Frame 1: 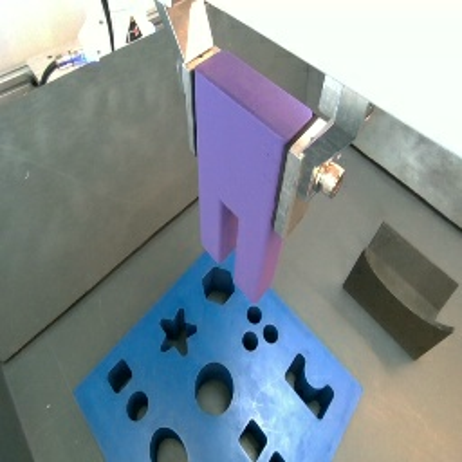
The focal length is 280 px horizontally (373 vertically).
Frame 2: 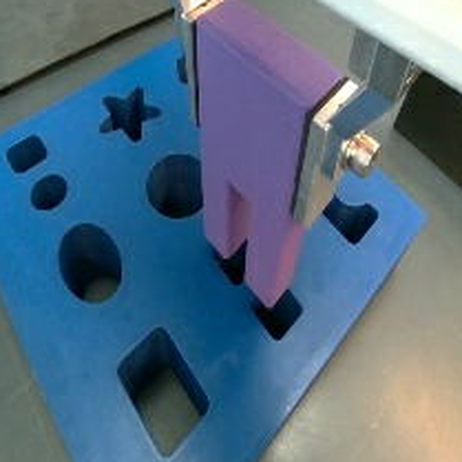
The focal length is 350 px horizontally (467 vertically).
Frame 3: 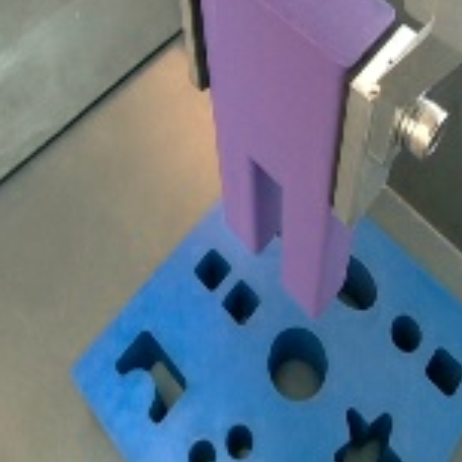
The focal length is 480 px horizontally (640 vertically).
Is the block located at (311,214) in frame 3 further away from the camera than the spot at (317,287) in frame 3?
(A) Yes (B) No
B
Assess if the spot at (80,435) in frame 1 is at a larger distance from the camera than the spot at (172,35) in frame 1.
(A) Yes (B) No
A
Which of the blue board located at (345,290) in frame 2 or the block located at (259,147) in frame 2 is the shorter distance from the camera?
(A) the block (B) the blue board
A
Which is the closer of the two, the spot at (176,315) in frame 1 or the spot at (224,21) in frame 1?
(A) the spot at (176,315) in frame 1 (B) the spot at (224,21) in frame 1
A
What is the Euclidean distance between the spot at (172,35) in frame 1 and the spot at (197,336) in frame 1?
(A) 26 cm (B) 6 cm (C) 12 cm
A
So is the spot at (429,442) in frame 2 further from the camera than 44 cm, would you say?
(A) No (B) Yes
A
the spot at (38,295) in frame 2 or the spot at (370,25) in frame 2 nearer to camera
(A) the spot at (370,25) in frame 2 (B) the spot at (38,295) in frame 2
A
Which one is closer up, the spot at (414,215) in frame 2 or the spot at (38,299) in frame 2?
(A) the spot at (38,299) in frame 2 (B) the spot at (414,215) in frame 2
A
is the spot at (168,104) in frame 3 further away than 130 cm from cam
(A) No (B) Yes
A
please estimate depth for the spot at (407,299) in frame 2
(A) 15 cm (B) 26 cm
B
